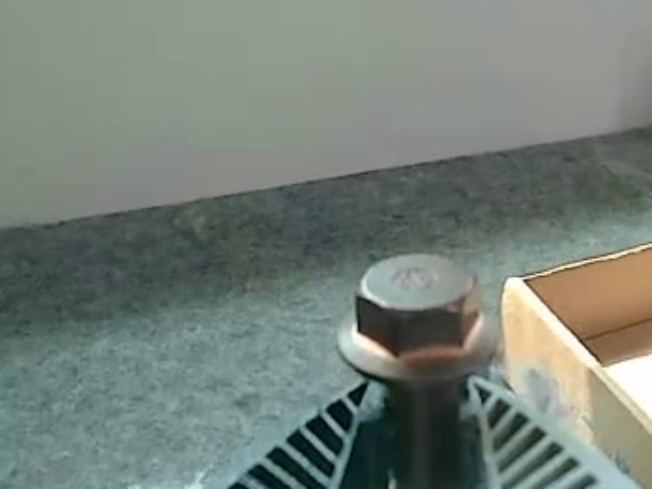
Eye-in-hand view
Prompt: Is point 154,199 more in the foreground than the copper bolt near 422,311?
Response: No.

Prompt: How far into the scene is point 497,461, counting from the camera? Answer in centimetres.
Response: 10.4

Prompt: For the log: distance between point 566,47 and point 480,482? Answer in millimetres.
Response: 481

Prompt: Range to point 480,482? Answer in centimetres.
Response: 10.2

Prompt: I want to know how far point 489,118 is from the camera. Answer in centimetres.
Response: 54.6

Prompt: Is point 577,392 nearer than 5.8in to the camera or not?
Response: No.

